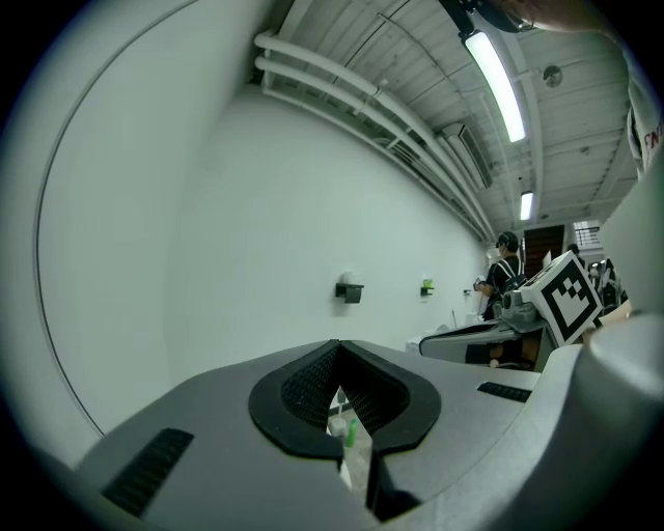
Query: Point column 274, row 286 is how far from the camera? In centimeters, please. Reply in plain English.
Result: Point column 274, row 286 has a depth from the camera of 88.6 cm.
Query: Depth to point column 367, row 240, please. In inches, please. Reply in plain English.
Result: The distance between the lens and point column 367, row 240 is 50.5 in.
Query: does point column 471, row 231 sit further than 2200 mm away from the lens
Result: yes
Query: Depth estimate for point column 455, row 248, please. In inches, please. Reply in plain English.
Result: The estimated depth of point column 455, row 248 from the camera is 94.6 in.
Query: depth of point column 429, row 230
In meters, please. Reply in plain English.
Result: In camera coordinates, point column 429, row 230 has a depth of 1.871 m.
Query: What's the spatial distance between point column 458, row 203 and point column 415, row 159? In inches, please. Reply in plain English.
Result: In the real scene, point column 458, row 203 and point column 415, row 159 are separated by 61.3 in, point to point.
